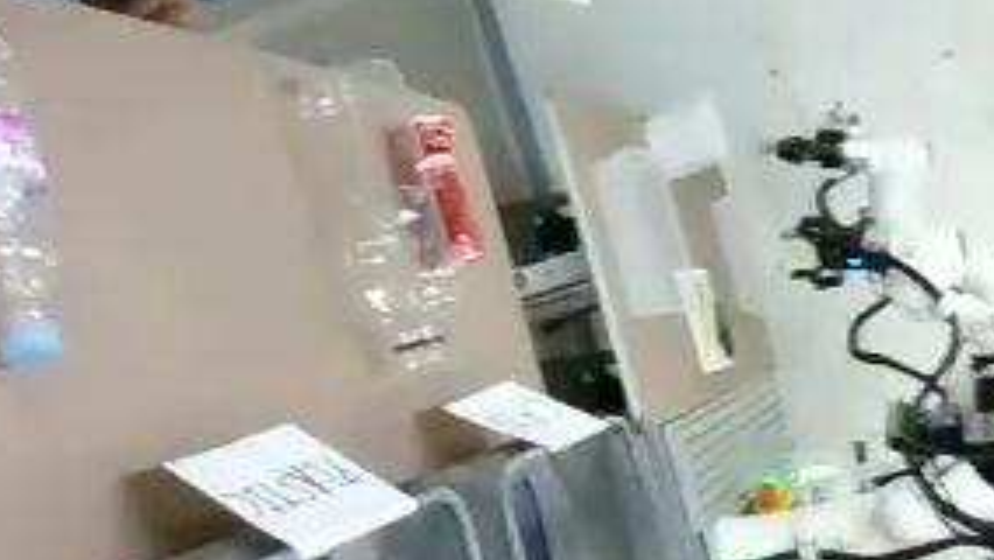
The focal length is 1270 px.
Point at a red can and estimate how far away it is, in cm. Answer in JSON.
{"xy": [425, 145], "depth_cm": 106.8}
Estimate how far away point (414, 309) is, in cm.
104.0
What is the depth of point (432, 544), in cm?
80.6
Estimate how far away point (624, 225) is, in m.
2.17
